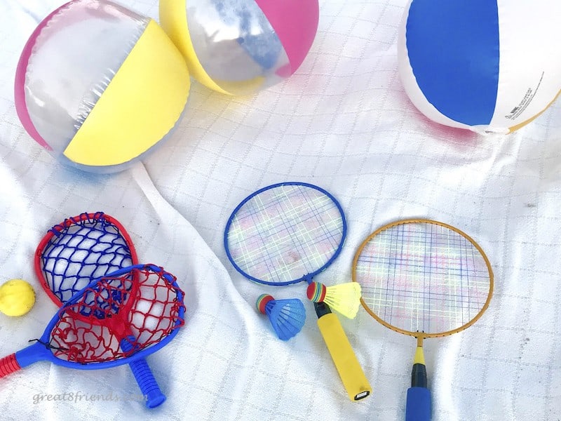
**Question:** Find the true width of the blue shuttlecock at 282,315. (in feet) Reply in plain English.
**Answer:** 0.2 feet, roughly.

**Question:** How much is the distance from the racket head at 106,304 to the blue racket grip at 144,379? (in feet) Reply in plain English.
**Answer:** My estimate is 0.5 feet.

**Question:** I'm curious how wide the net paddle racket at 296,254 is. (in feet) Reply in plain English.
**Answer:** My estimate is 0.6 feet.

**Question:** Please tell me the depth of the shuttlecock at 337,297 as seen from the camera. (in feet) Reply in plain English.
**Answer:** Its depth is about 4.3 feet.

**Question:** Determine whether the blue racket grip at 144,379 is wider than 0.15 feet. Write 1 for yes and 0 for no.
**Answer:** 0

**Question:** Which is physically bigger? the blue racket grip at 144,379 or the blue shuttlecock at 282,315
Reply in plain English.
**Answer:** The blue racket grip wins.

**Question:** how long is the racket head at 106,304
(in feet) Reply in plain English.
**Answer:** I'd say 0.8 feet.

